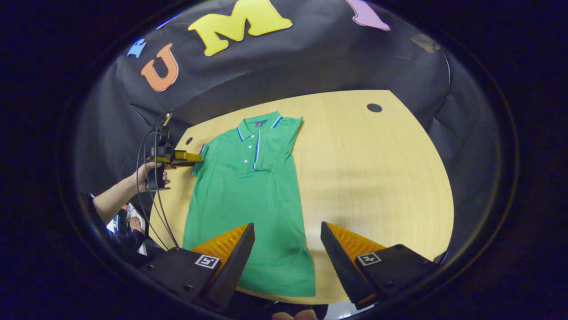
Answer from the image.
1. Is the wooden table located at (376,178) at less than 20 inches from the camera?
Yes.
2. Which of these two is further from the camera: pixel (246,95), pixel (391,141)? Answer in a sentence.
Pixel (246,95) sits farther back.
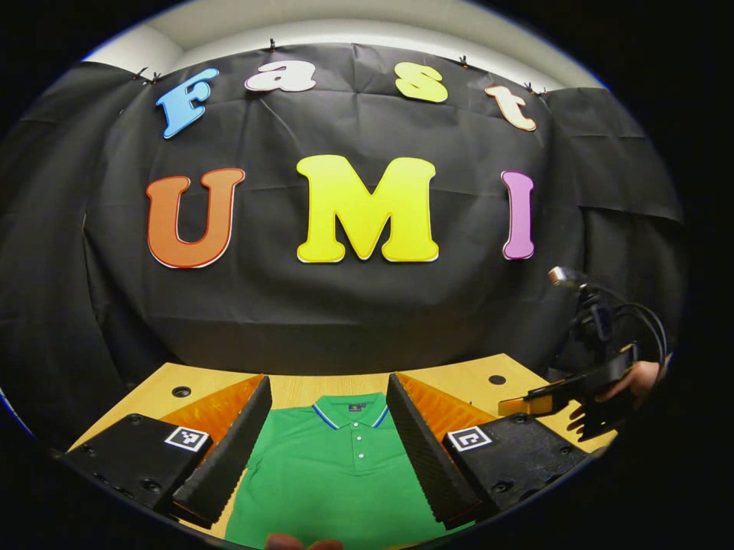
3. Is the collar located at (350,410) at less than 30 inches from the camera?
Yes.
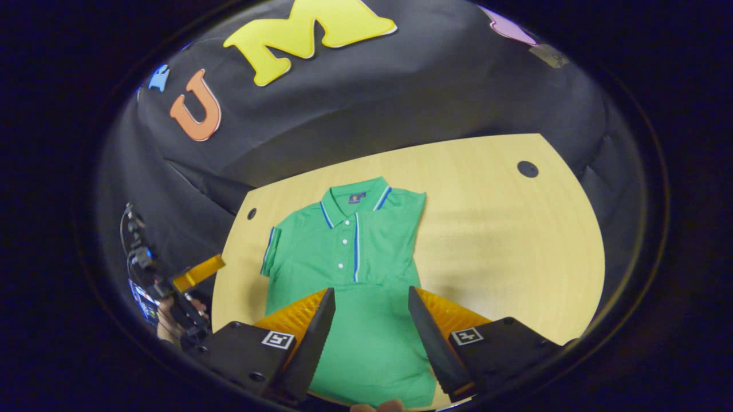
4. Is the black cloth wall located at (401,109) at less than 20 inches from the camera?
Yes.
